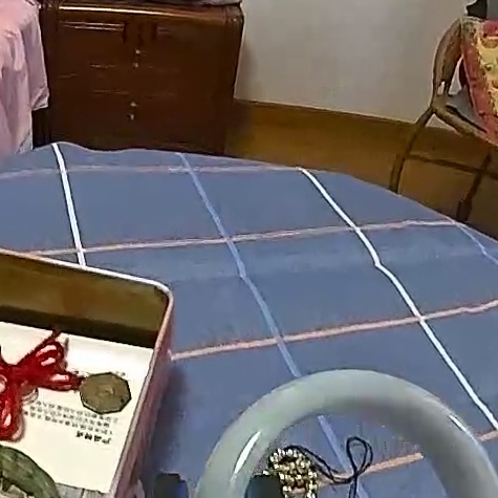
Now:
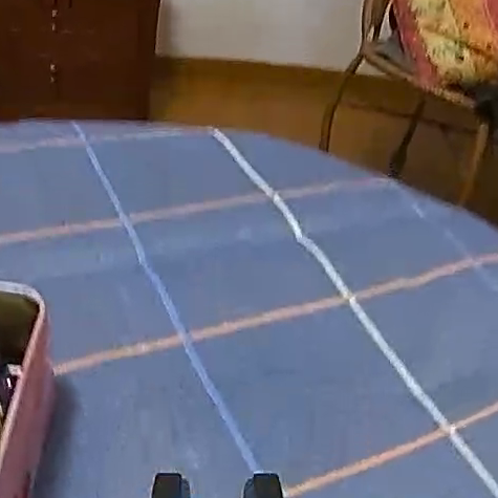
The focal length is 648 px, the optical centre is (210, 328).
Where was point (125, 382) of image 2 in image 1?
[228, 371]
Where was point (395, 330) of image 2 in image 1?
[459, 348]
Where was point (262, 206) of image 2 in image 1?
[347, 236]
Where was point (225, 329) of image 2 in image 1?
[314, 336]
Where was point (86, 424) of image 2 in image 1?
[194, 403]
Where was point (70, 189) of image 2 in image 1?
[178, 209]
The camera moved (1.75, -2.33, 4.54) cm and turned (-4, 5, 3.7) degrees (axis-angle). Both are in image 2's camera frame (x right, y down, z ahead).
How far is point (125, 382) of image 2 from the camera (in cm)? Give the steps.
Match in image 1: (228, 371)
Lens distortion: small
Without the rotation = (228, 371) rotated by (4, -5, -3.7) degrees = (173, 326)
Parallax in y = 326 − 382 = -56 px
Pixels from centre = 326 − 328 = -2 px
Depth = (focal length × move down − pixels from centre × move ahead) / parallax = (648 × (-2.33) − (-2) × 4.54) / (-56) = (-1509.84 − (-9.08)) / (-56) = -1500.76 / (-56) = 26.8 cm
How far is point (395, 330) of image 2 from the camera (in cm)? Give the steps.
Match in image 1: (459, 348)
Lens distortion: too large to triangulate
Estimated depth ≈ 31.2 cm
